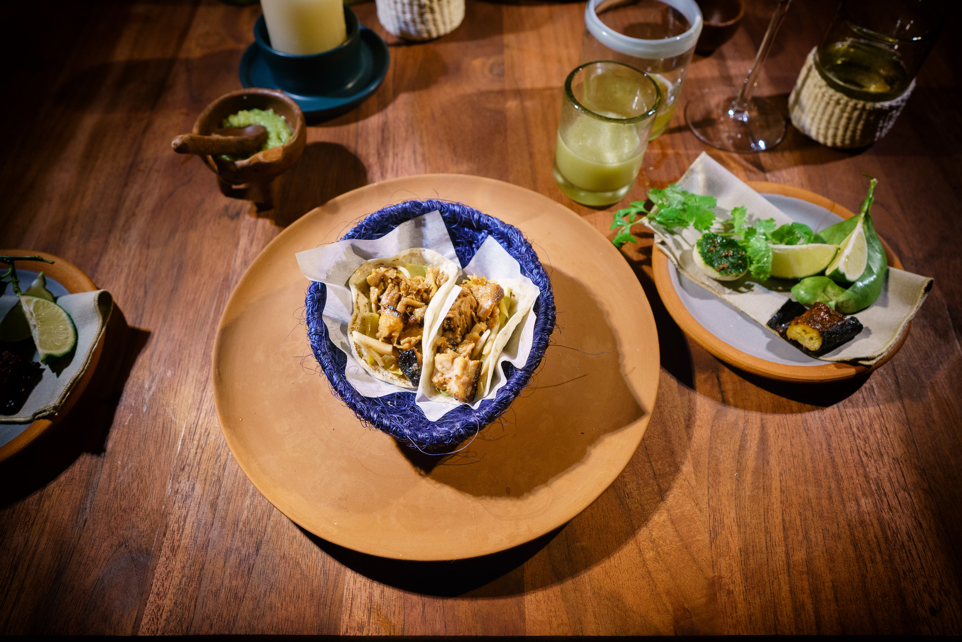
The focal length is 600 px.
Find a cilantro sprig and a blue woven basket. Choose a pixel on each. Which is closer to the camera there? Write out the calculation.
Cilantro sprig: at (703, 218), depth ≈ 41.5 cm
Blue woven basket: at (402, 402), depth ≈ 35.6 cm
Comparison: 35.6 < 41.5
Answer: blue woven basket
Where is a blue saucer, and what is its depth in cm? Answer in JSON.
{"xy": [331, 100], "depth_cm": 52.3}
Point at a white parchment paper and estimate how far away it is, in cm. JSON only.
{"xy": [391, 244], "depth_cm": 39.0}
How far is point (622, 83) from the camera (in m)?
0.45
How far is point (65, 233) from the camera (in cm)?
46.7
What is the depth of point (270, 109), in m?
0.47
